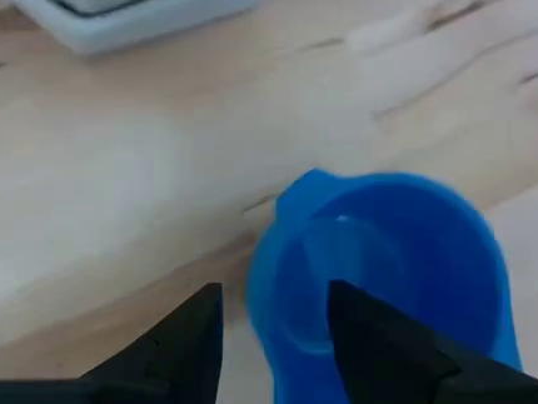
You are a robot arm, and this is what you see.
- the blue cup at (382, 232) horizontal offset from tool tip (cm): 4.1 to the right
- the blue cup at (382, 232) ahead of fingertips along the approach axis (cm): 3.7
